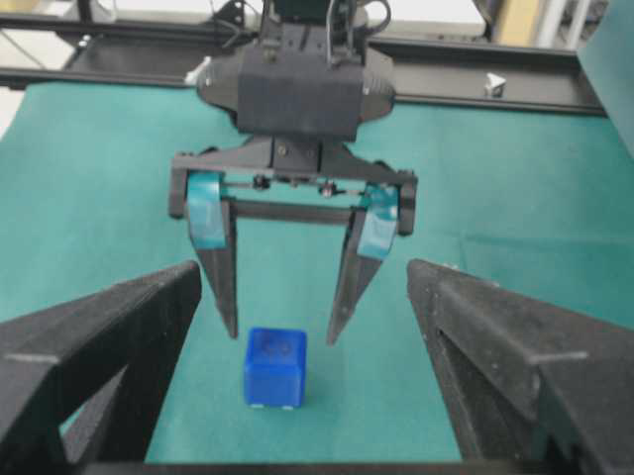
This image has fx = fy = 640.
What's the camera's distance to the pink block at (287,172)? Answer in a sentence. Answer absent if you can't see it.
absent
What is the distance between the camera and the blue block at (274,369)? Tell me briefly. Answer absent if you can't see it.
Depth: 0.407 meters.
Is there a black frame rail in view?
yes
